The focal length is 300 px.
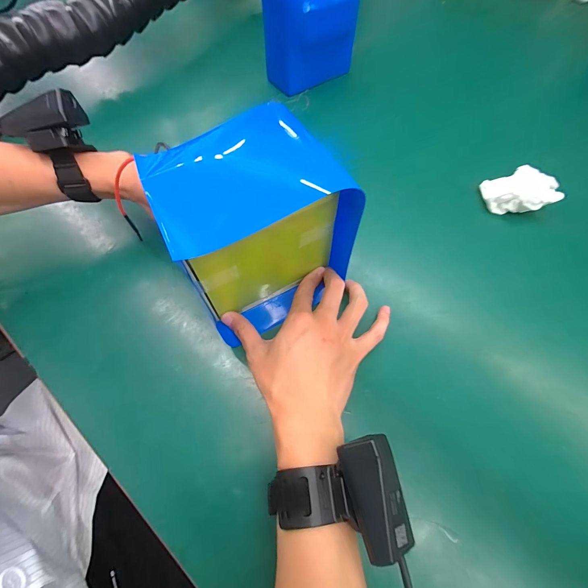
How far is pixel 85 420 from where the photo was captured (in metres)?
0.28

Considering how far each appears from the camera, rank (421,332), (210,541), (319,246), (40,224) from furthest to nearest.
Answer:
(421,332) → (40,224) → (319,246) → (210,541)

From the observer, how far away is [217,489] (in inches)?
10.20

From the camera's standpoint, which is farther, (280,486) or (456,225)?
(456,225)

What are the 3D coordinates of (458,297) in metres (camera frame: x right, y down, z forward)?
(0.447, 0.008, 0.820)

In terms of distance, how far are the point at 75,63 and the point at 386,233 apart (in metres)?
0.76

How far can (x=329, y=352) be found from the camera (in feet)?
0.89

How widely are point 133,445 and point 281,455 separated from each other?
0.480 feet

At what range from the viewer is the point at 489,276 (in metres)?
0.78

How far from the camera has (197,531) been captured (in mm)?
244

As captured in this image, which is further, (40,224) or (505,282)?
(505,282)

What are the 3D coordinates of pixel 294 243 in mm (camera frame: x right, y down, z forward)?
(0, -47, 282)

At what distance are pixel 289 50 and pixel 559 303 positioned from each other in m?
0.76

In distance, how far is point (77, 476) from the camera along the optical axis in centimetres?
36.3

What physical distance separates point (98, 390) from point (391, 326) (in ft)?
2.42

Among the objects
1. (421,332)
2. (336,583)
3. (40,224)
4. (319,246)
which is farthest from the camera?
(421,332)

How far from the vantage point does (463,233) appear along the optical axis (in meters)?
0.79

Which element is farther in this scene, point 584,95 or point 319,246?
point 584,95

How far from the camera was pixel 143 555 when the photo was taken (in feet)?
1.14

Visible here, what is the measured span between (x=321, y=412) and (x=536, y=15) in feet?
3.07

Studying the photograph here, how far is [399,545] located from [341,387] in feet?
0.37

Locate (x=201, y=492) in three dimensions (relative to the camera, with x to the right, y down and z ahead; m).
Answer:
(-0.079, 0.169, 0.259)

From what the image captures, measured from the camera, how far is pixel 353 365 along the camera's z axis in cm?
28.9
